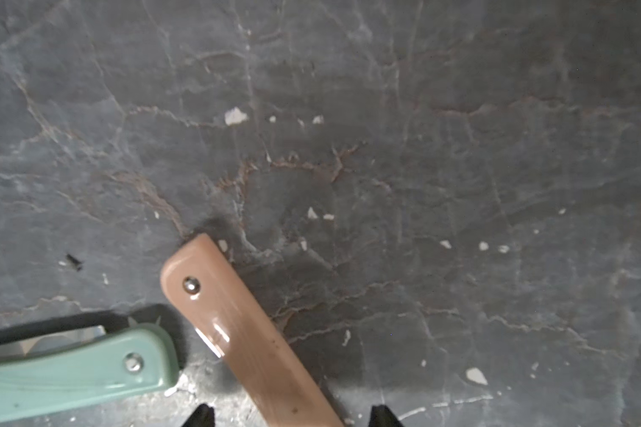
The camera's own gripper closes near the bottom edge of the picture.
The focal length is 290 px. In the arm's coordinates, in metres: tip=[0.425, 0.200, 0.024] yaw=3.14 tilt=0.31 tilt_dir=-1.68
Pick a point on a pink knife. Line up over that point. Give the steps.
Pink knife: pixel (257, 361)
Going straight down, the gripper lands at: (297, 405)
Gap right in the image: about -0.014 m
Gap up in the image: about 0.016 m
Image right, in the arm's axes = (cos(yaw), sin(yaw)) = (cos(3.14), sin(3.14)) = (-1.000, 0.002)
Image up, in the arm's axes = (-sin(yaw), cos(yaw)) = (-0.002, -1.000)
Move = gap right * image right + gap up * image up = -0.014 * (-1.000, 0.002) + 0.016 * (-0.002, -1.000) = (0.014, -0.016) m
New position = tip + move = (0.425, 0.200) + (0.014, -0.016) = (0.439, 0.184) m
Length of the move = sqrt(0.014^2 + (-0.016)^2) = 0.021 m
Lined up before the move (within 0.02 m)? 0.021 >= 0.02, so no
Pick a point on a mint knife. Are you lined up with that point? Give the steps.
Mint knife: pixel (36, 382)
Going straight down, the gripper lands at: (297, 405)
Gap right in the image: about -0.085 m
Gap up in the image: about 0.012 m
Image right, in the arm's axes = (cos(yaw), sin(yaw)) = (cos(3.14), sin(3.14)) = (-1.000, 0.002)
Image up, in the arm's axes = (-sin(yaw), cos(yaw)) = (-0.002, -1.000)
Move = gap right * image right + gap up * image up = -0.085 * (-1.000, 0.002) + 0.012 * (-0.002, -1.000) = (0.085, -0.012) m
New position = tip + move = (0.425, 0.200) + (0.085, -0.012) = (0.510, 0.188) m
Length of the move = sqrt(0.085^2 + (-0.012)^2) = 0.086 m
Lined up (within 0.02 m)? 0.086 >= 0.02, so no
